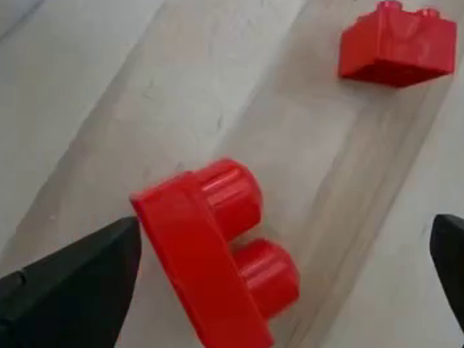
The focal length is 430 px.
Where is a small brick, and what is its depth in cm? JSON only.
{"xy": [397, 45], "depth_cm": 14.4}
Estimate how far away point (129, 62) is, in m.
0.144
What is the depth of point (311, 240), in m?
0.162
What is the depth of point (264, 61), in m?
0.157
